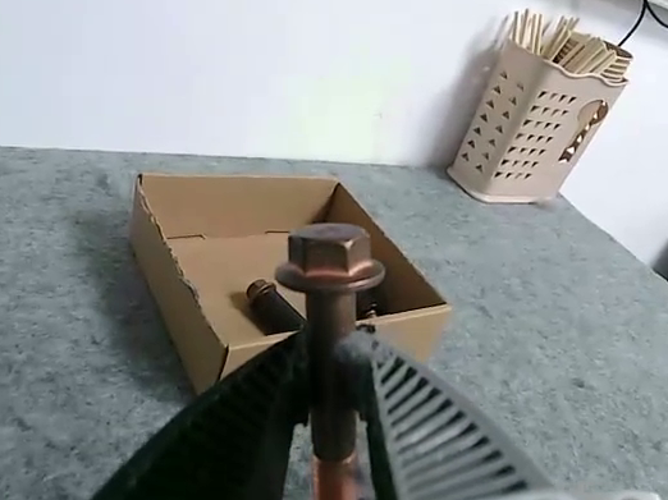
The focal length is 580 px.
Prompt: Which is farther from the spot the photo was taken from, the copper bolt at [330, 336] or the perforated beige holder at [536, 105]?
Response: perforated beige holder

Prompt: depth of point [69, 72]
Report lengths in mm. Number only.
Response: 418

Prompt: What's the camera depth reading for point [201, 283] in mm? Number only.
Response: 369

